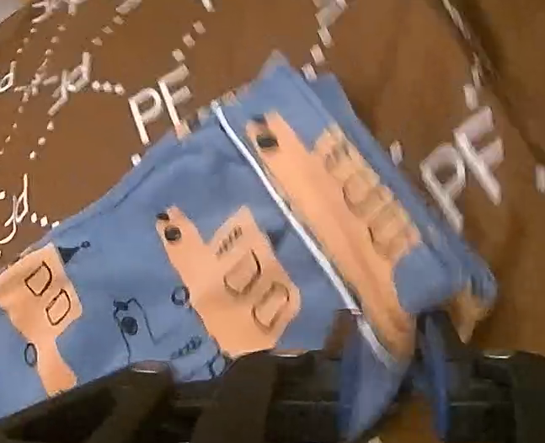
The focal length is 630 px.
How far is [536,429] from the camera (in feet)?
0.22

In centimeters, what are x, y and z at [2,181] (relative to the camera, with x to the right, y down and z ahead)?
(-16.0, -2.0, 34.6)

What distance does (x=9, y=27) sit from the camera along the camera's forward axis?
451 millimetres

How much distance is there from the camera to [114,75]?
12.78 inches

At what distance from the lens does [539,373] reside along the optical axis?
84 millimetres

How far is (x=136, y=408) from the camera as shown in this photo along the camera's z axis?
0.263 feet

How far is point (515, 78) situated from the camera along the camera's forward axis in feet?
0.70

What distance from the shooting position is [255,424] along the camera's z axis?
7.5 centimetres

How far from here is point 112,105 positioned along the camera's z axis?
1.026 feet

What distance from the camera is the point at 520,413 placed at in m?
0.07
